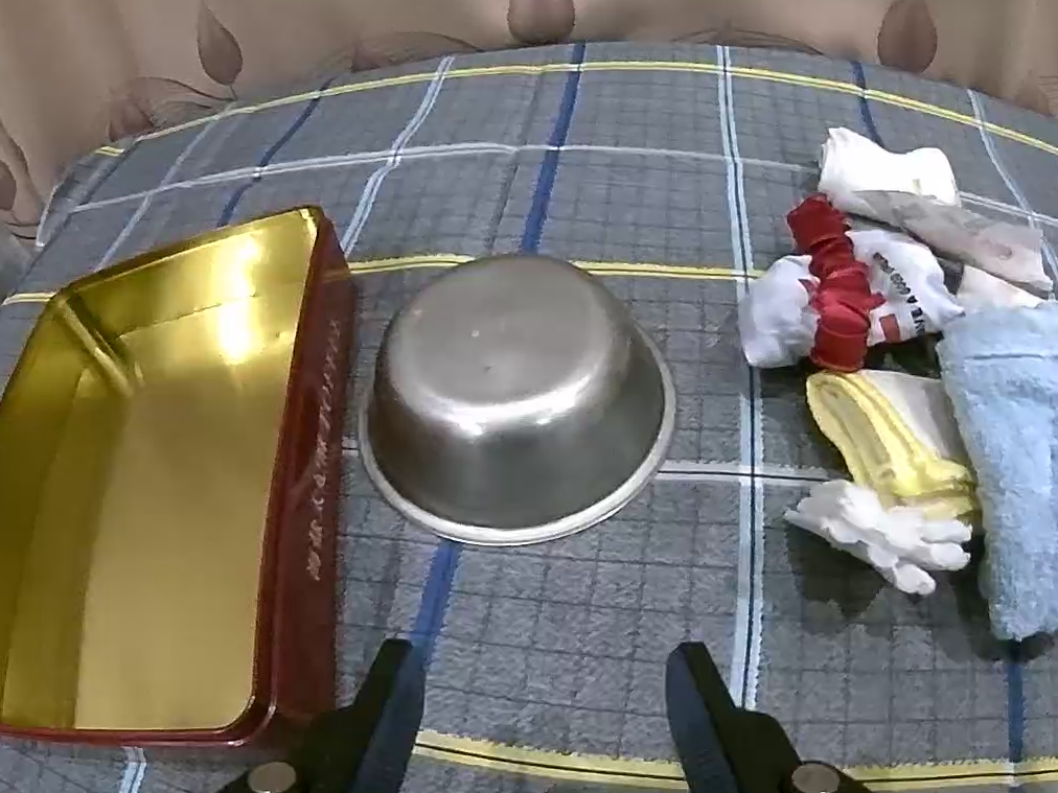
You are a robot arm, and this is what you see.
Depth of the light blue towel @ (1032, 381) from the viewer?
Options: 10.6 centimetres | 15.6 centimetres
15.6 centimetres
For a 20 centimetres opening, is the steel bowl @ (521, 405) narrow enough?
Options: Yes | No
Yes
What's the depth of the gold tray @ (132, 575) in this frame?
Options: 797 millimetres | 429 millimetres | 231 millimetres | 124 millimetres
231 millimetres
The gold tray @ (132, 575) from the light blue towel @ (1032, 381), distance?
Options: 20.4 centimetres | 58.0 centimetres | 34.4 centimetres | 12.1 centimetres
34.4 centimetres
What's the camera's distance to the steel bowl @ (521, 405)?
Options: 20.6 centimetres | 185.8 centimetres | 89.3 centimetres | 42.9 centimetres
20.6 centimetres
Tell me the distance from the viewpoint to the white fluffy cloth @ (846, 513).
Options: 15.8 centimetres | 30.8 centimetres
15.8 centimetres
